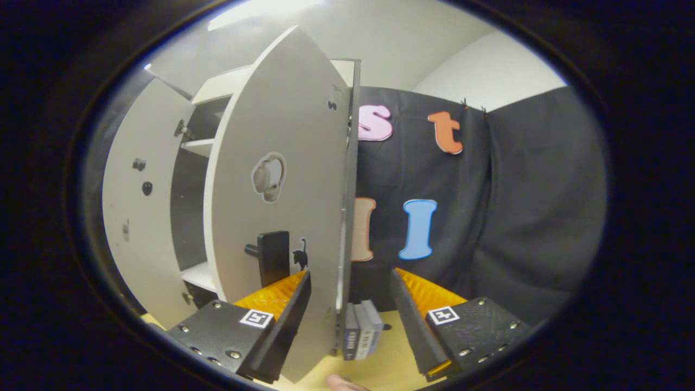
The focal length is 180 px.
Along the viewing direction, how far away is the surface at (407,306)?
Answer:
About 3.5 in
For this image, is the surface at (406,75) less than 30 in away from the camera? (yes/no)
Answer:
No
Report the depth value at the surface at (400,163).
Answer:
About 29.4 in
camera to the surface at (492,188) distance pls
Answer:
About 28.8 in
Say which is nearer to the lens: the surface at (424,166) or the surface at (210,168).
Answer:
The surface at (210,168)
